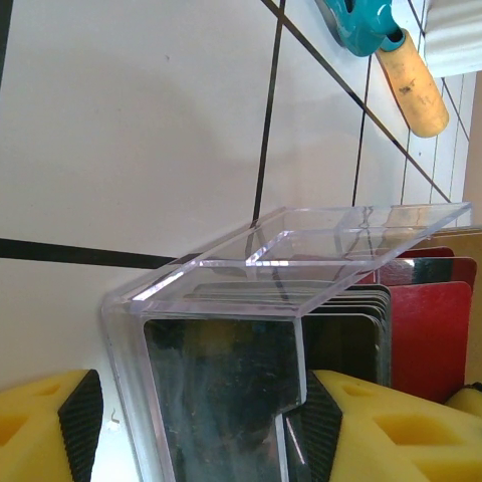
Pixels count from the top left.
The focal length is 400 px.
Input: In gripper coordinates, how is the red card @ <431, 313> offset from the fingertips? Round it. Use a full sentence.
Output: Along the gripper's own axes, the red card @ <431, 313> is offset from the fingertips by 3 inches to the right, 0 inches up and 1 inch forward.
